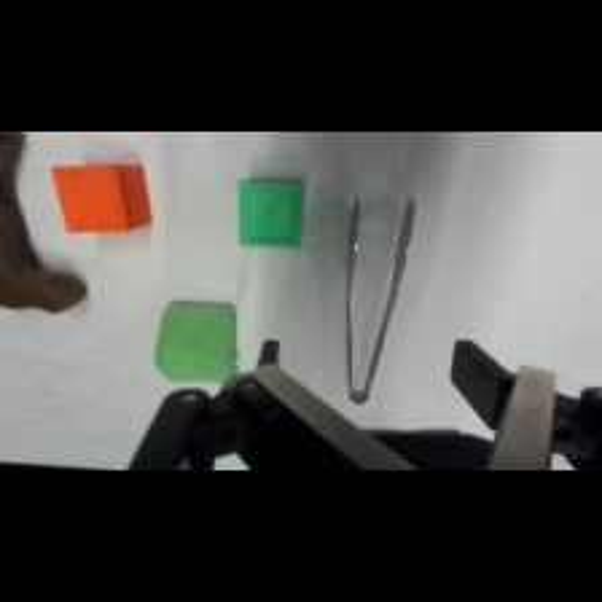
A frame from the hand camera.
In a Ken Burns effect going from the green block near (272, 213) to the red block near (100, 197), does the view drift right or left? Left
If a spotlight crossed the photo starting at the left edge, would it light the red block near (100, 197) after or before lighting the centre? Before
